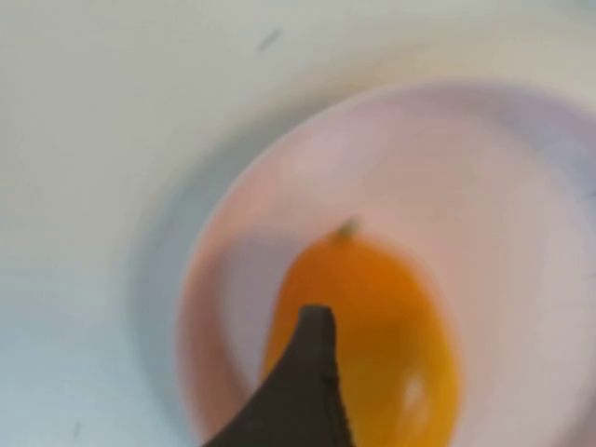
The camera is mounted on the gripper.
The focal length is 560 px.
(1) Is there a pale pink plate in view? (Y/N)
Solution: Y.
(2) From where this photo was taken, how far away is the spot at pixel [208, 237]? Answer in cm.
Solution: ~20.9 cm.
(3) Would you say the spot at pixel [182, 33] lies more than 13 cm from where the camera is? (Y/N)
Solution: Y.
